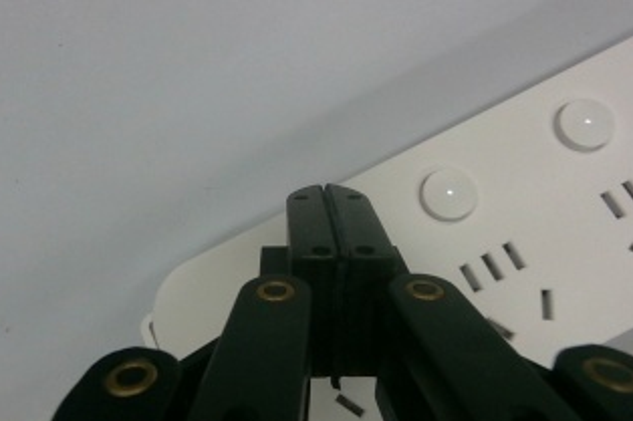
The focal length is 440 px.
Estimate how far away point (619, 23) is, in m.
0.160
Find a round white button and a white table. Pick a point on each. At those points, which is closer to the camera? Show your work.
Round white button: pixel (448, 192), depth ≈ 11.8 cm
White table: pixel (67, 152), depth ≈ 17.2 cm
Compare the depths: 11.8 < 17.2
Answer: round white button
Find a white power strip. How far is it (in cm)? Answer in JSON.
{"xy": [511, 232], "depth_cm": 11.6}
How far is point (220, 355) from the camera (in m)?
0.061
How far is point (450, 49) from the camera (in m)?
0.165
